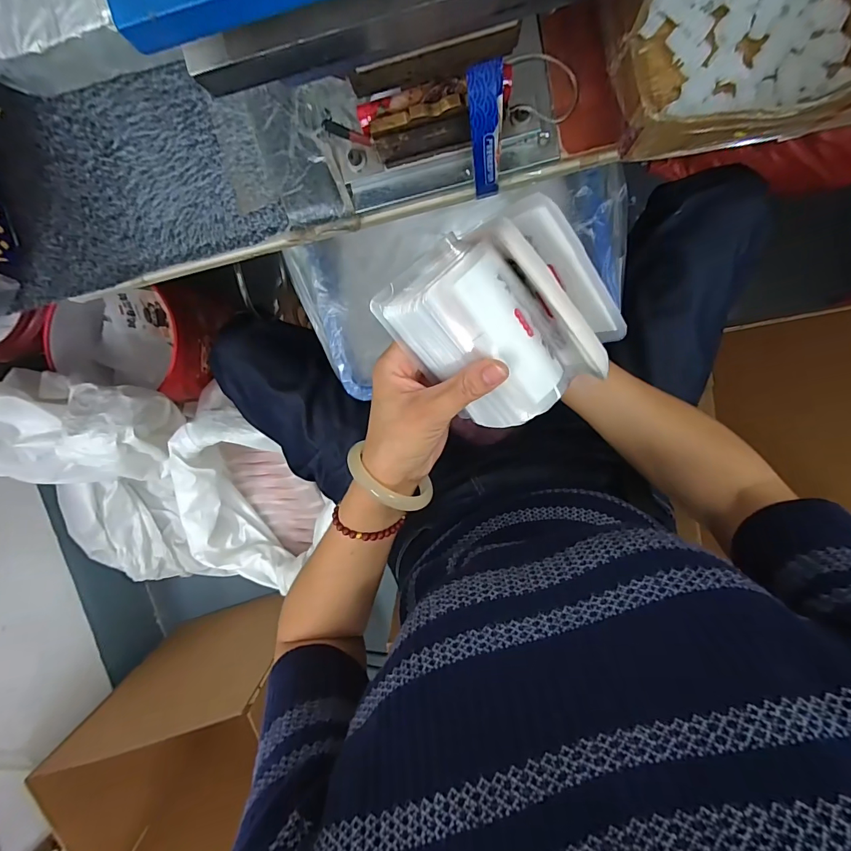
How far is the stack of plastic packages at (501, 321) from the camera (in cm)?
27.5
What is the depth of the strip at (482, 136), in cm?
34.4
